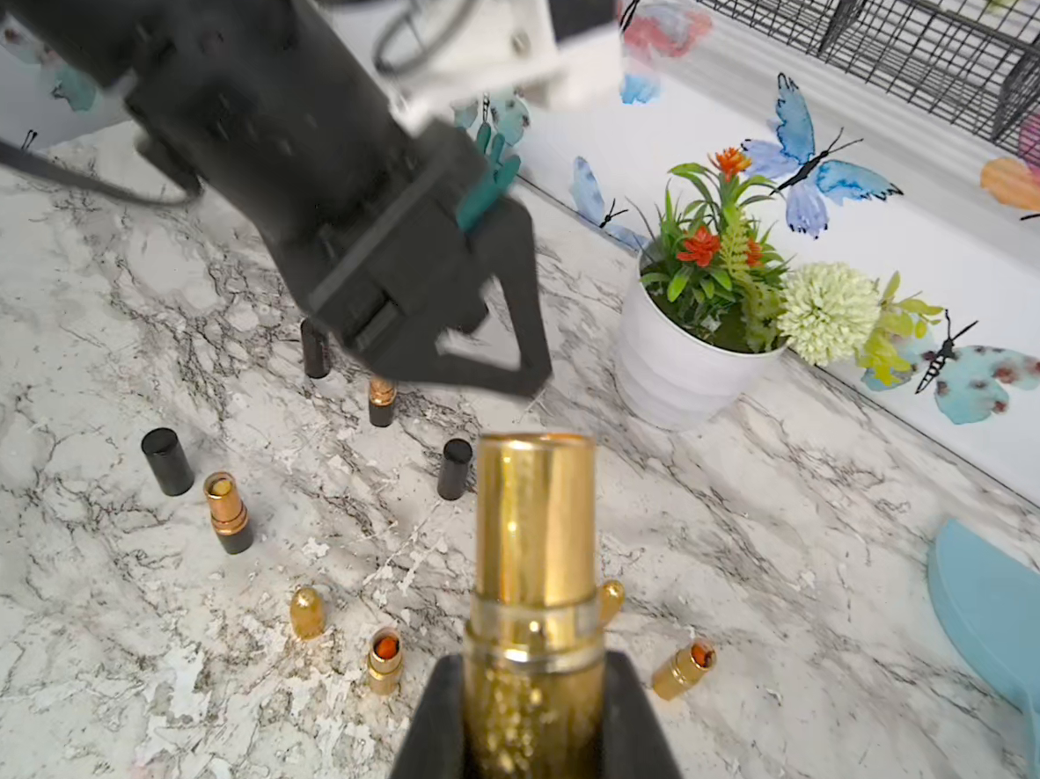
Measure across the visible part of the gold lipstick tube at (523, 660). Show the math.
Physical span ≈ 1.9 cm
Opposite edges: (465, 659), (604, 662)
Span in pixels = √((604 - 465)² + (662 - 659)²) = 139 px
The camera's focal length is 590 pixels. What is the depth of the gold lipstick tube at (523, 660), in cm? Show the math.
Distance = focal length · physical span / span in pixels = 590 · 1.9 / 139 = 8.1 cm
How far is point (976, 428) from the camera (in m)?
0.56
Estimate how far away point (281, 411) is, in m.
0.44
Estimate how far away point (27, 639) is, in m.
0.32
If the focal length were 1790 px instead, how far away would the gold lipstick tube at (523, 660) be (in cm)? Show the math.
Distance = focal length · physical span / span in pixels = 1790 · 1.9 / 139 = 24.5 cm
